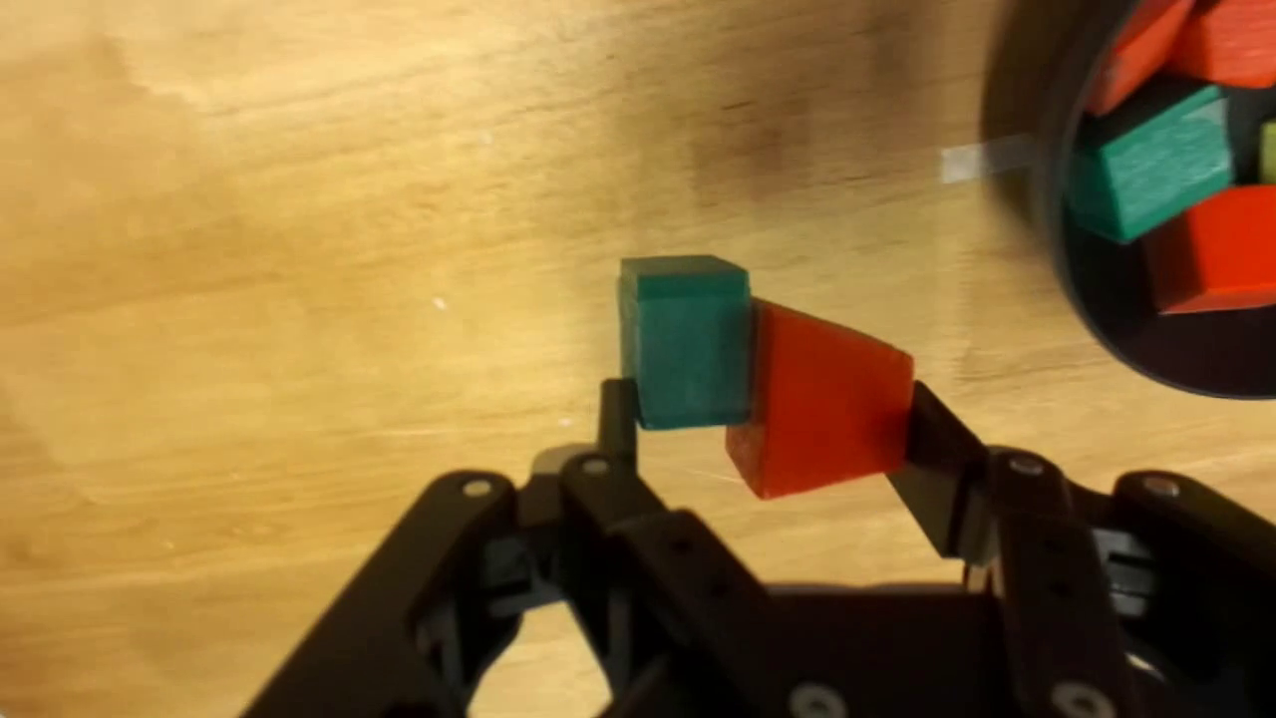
If I poke the left side of the red block near (821, 437), as seen in the image, does it move closer to the green block near (1153, 151)? Yes
If a text caption were centered exactly between the red block near (821, 437) and the green block near (1153, 151), on which side of the caption would the green block near (1153, 151) be: left or right? Right
If the rule is 'grab the red block near (821, 437) unless it is closer to the camera than the green block near (1153, 151)', should the red block near (821, 437) be grabbed? No
